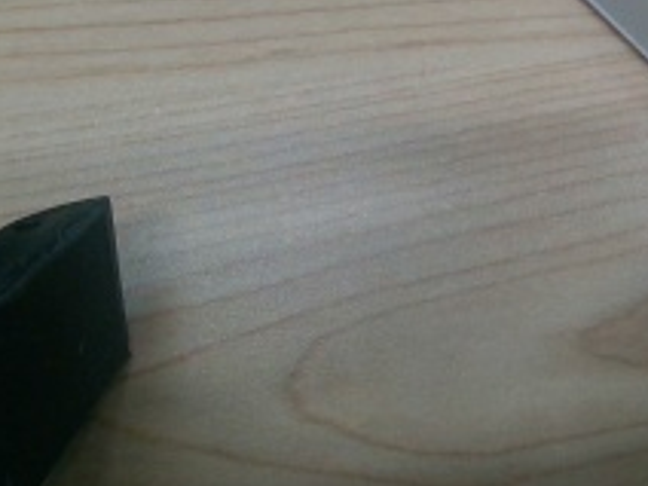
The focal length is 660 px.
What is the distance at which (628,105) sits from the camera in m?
0.109

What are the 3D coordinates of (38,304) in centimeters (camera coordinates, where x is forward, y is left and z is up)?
(7.1, 2.9, -0.6)

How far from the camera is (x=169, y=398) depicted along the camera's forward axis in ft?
0.317

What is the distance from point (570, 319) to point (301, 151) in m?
0.050

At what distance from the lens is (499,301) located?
0.325 ft

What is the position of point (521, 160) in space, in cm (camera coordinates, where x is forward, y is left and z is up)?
(10.7, -3.3, 1.4)

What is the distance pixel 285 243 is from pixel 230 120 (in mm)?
24

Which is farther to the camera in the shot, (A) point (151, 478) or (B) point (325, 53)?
(B) point (325, 53)

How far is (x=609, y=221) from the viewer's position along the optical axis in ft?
0.336

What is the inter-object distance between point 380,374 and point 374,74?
0.052 meters

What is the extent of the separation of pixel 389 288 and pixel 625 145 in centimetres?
4.7

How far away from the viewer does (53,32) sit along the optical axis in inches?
4.78

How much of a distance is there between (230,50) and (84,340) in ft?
0.201

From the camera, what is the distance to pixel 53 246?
74 mm

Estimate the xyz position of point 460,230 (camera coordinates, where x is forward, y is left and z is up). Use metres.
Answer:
(0.103, -0.022, 0.002)

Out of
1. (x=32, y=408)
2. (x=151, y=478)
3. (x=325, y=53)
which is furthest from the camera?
(x=325, y=53)

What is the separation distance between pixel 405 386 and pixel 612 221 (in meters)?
0.043

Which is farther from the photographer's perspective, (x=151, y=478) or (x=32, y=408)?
(x=151, y=478)

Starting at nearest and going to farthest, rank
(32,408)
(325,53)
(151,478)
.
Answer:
(32,408) → (151,478) → (325,53)

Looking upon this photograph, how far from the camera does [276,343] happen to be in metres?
0.099

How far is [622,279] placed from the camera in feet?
0.325

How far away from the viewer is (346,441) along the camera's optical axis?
0.305 feet
